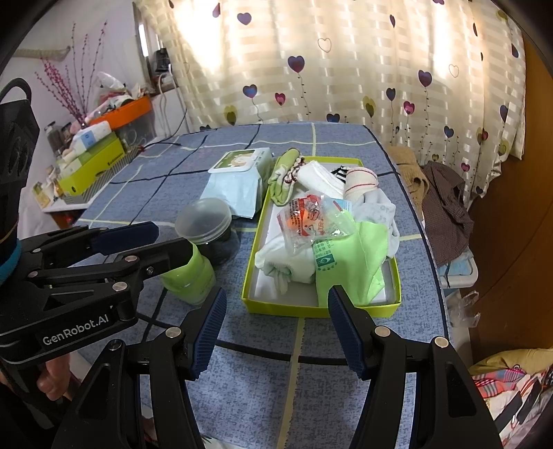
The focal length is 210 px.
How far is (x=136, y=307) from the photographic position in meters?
0.075

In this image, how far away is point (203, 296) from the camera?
8.56 inches

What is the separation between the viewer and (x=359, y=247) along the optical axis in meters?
0.197

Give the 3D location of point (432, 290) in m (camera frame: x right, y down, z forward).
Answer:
(0.182, 0.064, 0.191)

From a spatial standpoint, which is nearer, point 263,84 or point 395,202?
point 395,202

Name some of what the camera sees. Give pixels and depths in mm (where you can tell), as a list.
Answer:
- green glove (283, 176): 286 mm
- lime-green tray (283, 306): 185 mm
- green cloth (346, 263): 204 mm
- crinkly plastic bag (311, 218): 212 mm
- clear lidded jar (207, 225)
- small green container (190, 276): 194 mm

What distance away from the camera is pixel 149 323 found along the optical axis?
0.207m

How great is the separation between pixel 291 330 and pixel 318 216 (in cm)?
11.7

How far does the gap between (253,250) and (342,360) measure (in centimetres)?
14.7

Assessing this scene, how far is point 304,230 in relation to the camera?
0.676 feet

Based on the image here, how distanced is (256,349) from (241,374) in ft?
0.099

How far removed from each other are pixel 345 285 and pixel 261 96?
0.643 metres

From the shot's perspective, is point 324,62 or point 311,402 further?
point 324,62

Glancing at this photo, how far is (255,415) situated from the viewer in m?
0.137

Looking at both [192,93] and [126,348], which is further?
[192,93]

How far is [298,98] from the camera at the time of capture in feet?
2.065

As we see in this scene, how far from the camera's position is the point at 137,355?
0.199ft

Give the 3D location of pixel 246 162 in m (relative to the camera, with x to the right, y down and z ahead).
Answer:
(-0.041, -0.105, 0.293)
